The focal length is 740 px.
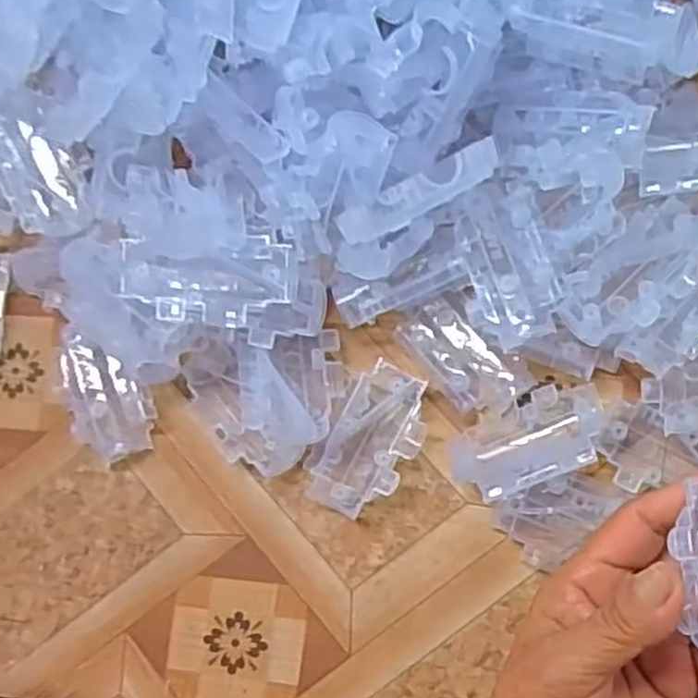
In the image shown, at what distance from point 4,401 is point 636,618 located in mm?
335

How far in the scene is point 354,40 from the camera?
30.5 centimetres

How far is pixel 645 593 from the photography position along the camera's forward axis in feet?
0.707

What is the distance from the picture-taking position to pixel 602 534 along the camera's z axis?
0.842ft

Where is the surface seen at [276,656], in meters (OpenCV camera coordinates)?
(-0.032, 0.139, 0.331)

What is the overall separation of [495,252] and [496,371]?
0.160ft

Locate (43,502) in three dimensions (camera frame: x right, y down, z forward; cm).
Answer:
(-14.3, 7.9, 39.6)

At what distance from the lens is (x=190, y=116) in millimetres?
361

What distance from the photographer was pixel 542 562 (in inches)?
11.64

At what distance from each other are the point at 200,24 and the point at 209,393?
0.489ft

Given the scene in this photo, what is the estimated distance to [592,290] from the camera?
308mm

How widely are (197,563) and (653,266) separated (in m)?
0.245

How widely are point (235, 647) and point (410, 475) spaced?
0.368ft

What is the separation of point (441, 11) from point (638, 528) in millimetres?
207

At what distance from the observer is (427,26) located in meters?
0.309

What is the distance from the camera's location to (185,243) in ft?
1.096

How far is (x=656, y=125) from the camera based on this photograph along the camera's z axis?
32.2 cm

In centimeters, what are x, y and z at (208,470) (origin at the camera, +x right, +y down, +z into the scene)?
(-6.2, 5.9, 36.7)
